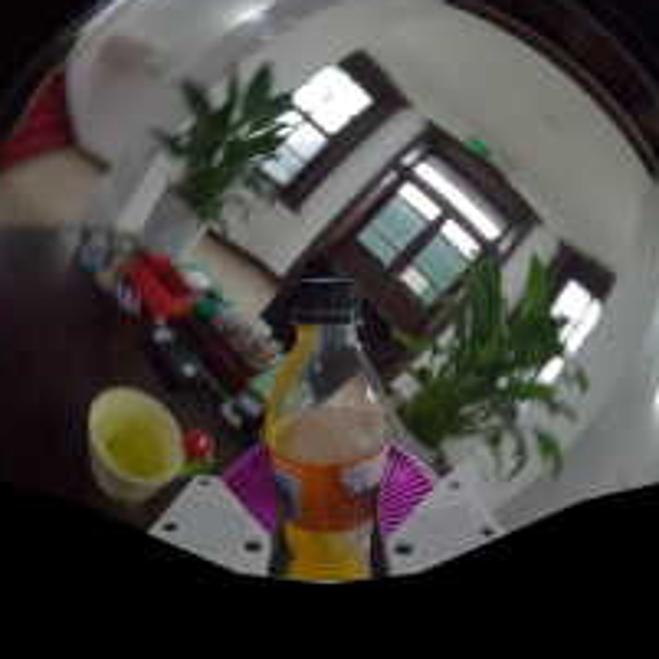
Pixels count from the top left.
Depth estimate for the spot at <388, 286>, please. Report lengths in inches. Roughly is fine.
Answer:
About 151in
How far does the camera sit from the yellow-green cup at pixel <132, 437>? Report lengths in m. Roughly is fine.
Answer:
About 0.24m
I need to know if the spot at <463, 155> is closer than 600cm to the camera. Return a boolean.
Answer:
True
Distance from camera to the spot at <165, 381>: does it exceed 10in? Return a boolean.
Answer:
True
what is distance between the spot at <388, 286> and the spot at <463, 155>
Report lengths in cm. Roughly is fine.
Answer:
About 210cm
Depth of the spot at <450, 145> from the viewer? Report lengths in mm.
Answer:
About 2851mm
